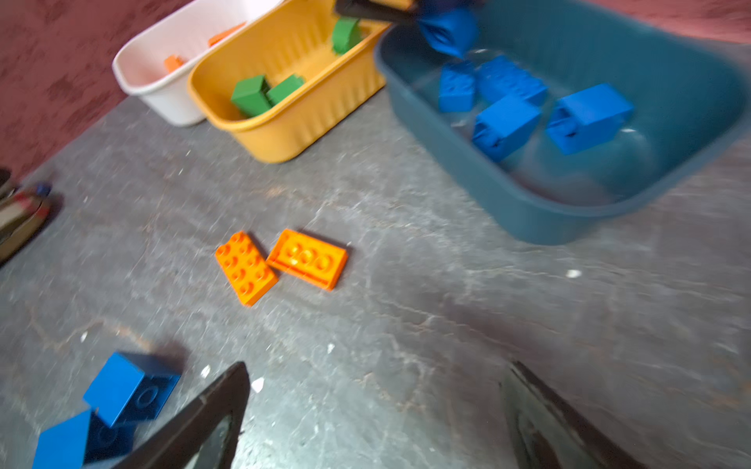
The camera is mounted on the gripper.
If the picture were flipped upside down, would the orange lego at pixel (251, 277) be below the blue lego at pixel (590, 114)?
no
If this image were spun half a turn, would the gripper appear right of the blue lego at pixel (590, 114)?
yes
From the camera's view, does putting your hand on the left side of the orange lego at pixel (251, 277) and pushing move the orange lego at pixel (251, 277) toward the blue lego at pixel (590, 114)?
yes
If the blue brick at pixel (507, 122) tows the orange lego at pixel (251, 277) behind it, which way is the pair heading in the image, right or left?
right
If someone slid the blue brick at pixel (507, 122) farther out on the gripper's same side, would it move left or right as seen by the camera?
right
